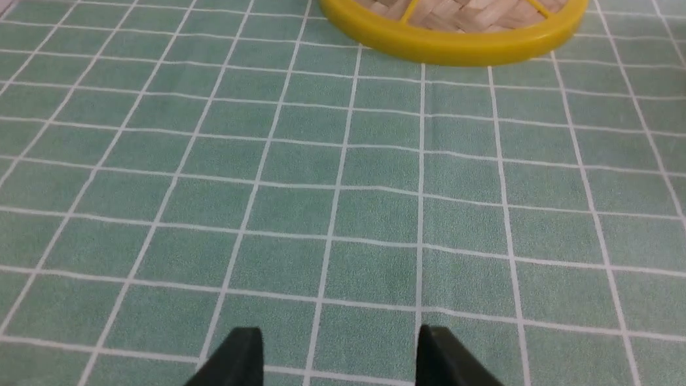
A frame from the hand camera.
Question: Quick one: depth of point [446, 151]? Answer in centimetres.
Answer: 37.4 cm.

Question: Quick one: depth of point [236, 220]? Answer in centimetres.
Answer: 32.4 cm.

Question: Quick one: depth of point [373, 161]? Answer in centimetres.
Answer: 36.4 cm.

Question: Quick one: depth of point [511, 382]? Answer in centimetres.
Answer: 26.2 cm.

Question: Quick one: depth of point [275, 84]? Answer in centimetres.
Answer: 41.8 cm.

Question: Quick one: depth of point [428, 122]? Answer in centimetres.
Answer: 39.4 cm.

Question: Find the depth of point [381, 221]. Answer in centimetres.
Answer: 32.9 cm.

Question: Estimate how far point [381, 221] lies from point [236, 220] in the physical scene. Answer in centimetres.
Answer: 8.1 cm.

